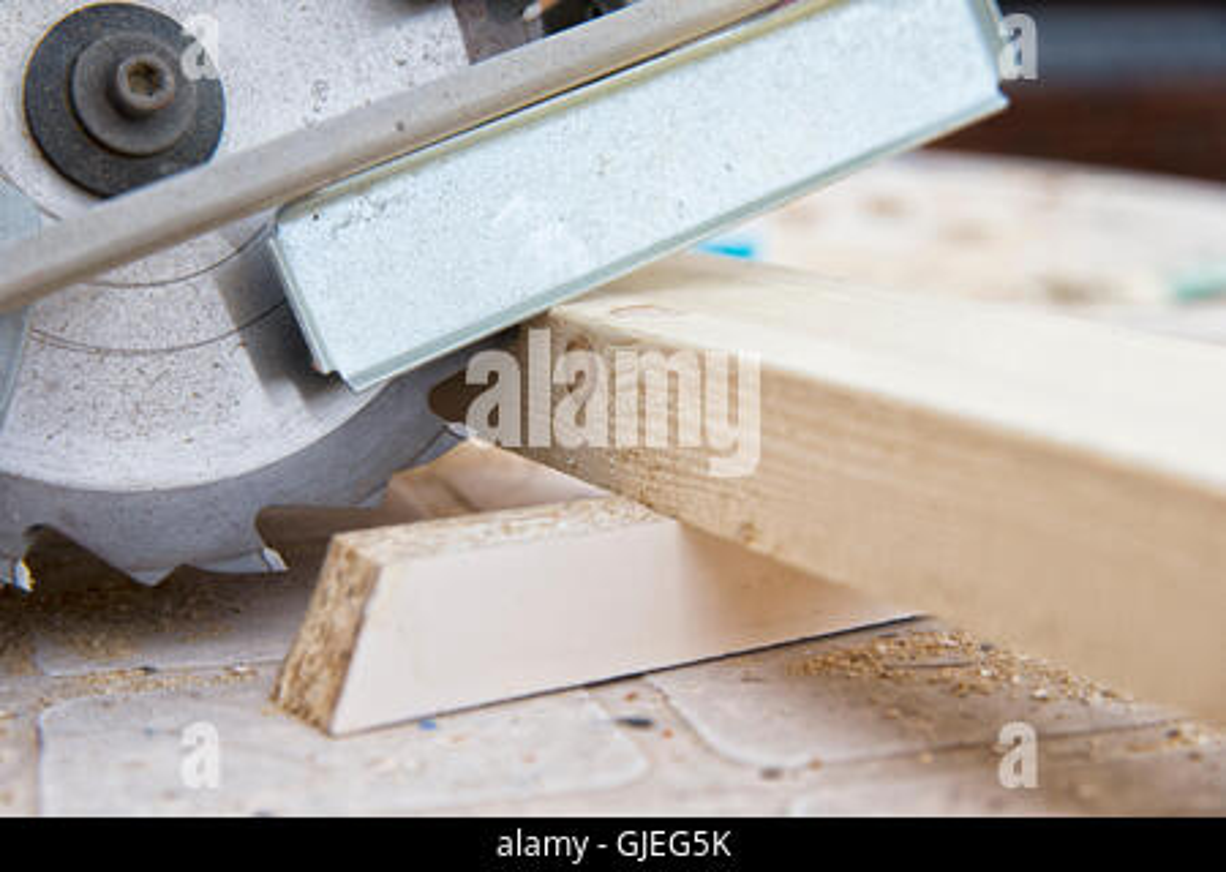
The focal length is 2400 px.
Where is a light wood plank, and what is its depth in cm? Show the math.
Pixel: (532, 611)
Edge pixels: (298, 639), (897, 611)
Size in pixels = sqrt((897 - 298)^2 + (639 - 611)^2) = 600 px
Actual size ≈ 10.5 cm
Distance from the camera = focal length * actual size / size in pixels = 2400 * 10.5 / 600 = 42.0 cm
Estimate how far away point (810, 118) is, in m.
0.463
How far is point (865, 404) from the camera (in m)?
0.385
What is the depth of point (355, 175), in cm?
43.9
